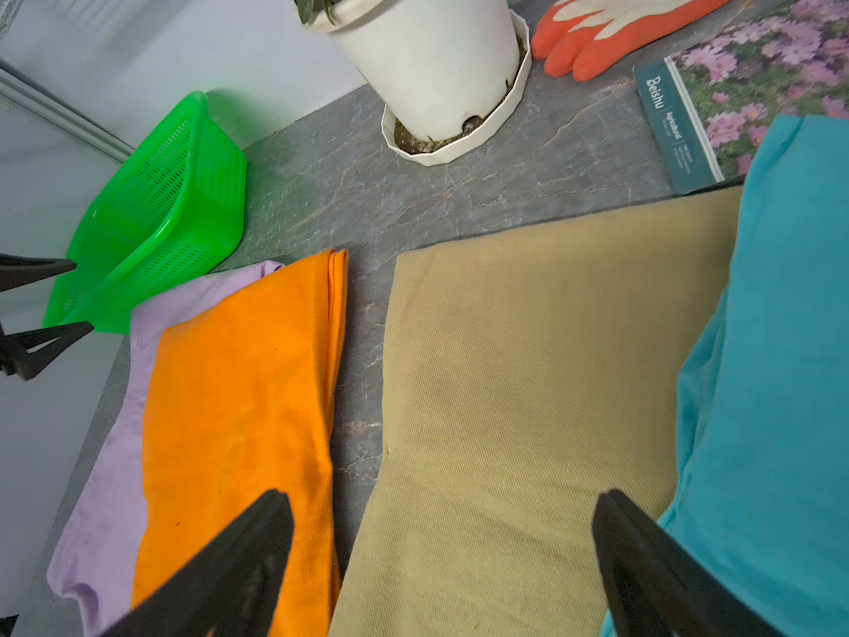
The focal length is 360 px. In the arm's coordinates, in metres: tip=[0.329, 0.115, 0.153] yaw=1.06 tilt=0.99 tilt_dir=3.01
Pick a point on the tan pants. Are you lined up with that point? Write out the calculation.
Tan pants: pixel (533, 331)
Going straight down, the gripper lands at: (548, 503)
Gap right in the image ≈ 0.000 m
Gap up in the image ≈ 0.094 m
Image right, in the arm's axes = (cos(yaw), sin(yaw)) = (cos(1.06), sin(1.06)) = (0.489, 0.872)
Image up, in the arm's axes = (-sin(yaw), cos(yaw)) = (-0.872, 0.489)
Move = gap right × image right + gap up × image up = 0.000 × (0.489, 0.872) + 0.094 × (-0.872, 0.489) = (-0.082, 0.046) m
New position = tip + move = (0.329, 0.115) + (-0.082, 0.046) = (0.247, 0.161) m
Distance to move = √((-0.082)² + 0.046²) = 0.094 m
Lined up (within 0.02 m)? 0.094 ≥ 0.02, so no
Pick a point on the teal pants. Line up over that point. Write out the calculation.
Teal pants: pixel (836, 331)
Going straight down, the gripper lands at: (548, 503)
Gap right in the image ≈ 0.124 m
Gap up in the image ≈ 0.058 m
Image right, in the arm's axes = (cos(yaw), sin(yaw)) = (cos(1.06), sin(1.06)) = (0.489, 0.872)
Image up, in the arm's axes = (-sin(yaw), cos(yaw)) = (-0.872, 0.489)
Move = gap right × image right + gap up × image up = 0.124 × (0.489, 0.872) + 0.058 × (-0.872, 0.489) = (0.010, 0.136) m
New position = tip + move = (0.329, 0.115) + (0.010, 0.136) = (0.339, 0.251) m
Distance to move = √(0.010² + 0.136²) = 0.136 m
Lined up already (within 0.02 m)? 0.136 ≥ 0.02, so no
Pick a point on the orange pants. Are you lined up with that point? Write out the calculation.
Orange pants: pixel (240, 386)
Going straight down, the gripper lands at: (548, 503)
Gap right in the image ≈ -0.276 m
Gap up in the image ≈ 0.088 m
Image right, in the arm's axes = (cos(yaw), sin(yaw)) = (cos(1.06), sin(1.06)) = (0.489, 0.872)
Image up, in the arm's axes = (-sin(yaw), cos(yaw)) = (-0.872, 0.489)
Move = gap right × image right + gap up × image up = -0.276 × (0.489, 0.872) + 0.088 × (-0.872, 0.489) = (-0.212, -0.198) m
New position = tip + move = (0.329, 0.115) + (-0.212, -0.198) = (0.117, -0.083) m
Distance to move = √((-0.212)² + (-0.198)²) = 0.290 m
Lined up (within 0.02 m)? 0.290 ≥ 0.02, so no
